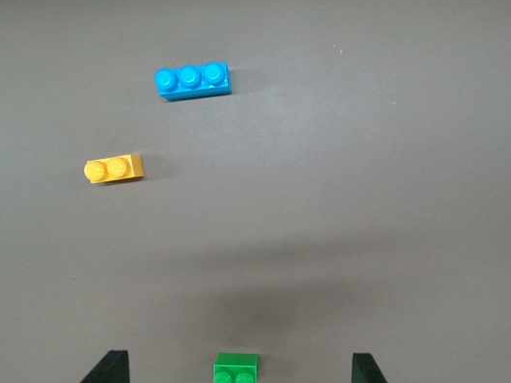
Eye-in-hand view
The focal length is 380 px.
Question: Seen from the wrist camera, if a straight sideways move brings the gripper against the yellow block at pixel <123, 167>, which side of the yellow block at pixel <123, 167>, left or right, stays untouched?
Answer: Left

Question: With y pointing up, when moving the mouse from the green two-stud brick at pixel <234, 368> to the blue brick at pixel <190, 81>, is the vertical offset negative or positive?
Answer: Positive

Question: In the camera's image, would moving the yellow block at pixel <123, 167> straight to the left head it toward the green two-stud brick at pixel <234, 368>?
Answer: No

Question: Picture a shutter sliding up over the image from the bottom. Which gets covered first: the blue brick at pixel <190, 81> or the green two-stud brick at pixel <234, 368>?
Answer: The green two-stud brick

